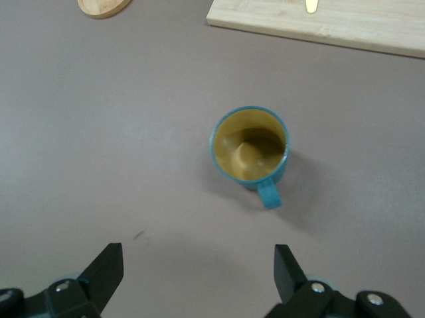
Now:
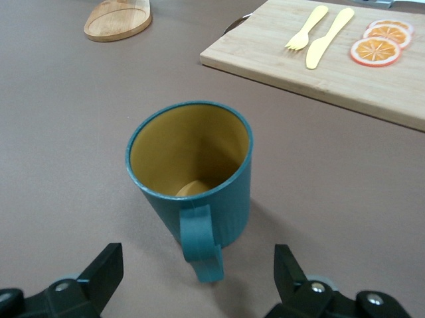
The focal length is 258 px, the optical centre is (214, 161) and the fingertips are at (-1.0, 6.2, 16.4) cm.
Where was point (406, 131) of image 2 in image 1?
[397, 59]
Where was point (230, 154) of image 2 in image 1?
[265, 126]
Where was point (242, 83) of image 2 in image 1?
[252, 39]
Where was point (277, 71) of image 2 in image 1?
[282, 22]
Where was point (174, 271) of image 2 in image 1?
[248, 204]
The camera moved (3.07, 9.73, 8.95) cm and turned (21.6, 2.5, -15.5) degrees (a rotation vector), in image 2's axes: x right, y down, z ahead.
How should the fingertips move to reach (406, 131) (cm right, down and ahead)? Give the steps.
In image 1: (397, 59)
Lens distortion: small
Corrected for the turn = (397, 59) rotated by (-21.6, -2.5, 15.5) degrees = (381, 208)
Parallax in y = 208 - 131 = 77 px
Pixels from centre = 208 - 161 = 47 px
Depth = (focal length * move down - pixels from centre * move ahead) / parallax = (258 * 9.73 - 47 * 8.95) / 77 = (2510.34 - 420.65) / 77 = 2089.69 / 77 = 27.1 cm
Right of the camera: about 20.4 cm
Down from the camera: about -3.2 cm
Offset = (right, down, depth) - fingertips = (20.4, -3.2, 27.1) - (-1.0, 6.2, 16.4) = (21.4, -9.4, 10.7) cm
If I closed now, would that point be between the fingertips? no
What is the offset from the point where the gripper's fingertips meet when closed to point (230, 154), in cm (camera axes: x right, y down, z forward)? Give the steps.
In image 1: (265, 126)
Lens distortion: small
Corrected for the turn = (265, 126) rotated by (-21.6, -2.5, 15.5) degrees = (249, 237)
Parallax in y = 237 - 154 = 83 px
Pixels from centre = 237 - 161 = 76 px
Depth = (focal length * move down - pixels from centre * move ahead) / parallax = (258 * 9.73 - 76 * 8.95) / 83 = (2510.34 - 680.2) / 83 = 1830.14 / 83 = 22.0 cm
Right of the camera = (x - centre x) * depth / focal length = (230 - 214) * 22.0 / 258 = 1.4 cm
Down from the camera = (y - centre y) * depth / focal length = (154 - 161) * 22.0 / 258 = -0.6 cm
Offset = (right, down, depth) - fingertips = (1.4, -0.6, 22.0) - (-1.0, 6.2, 16.4) = (2.4, -6.8, 5.6) cm
If I closed now, would that point be between the fingertips? no
